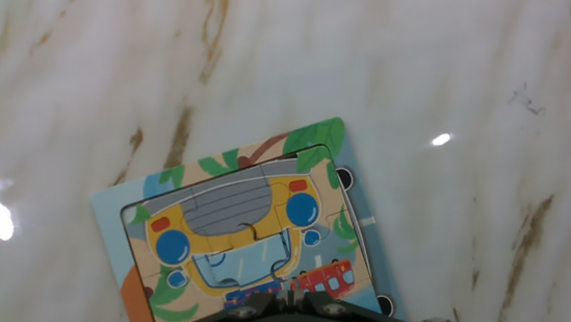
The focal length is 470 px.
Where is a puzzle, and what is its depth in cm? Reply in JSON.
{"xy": [239, 225], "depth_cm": 26.2}
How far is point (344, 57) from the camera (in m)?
0.273
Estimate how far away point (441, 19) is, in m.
0.277
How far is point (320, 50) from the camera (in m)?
0.272
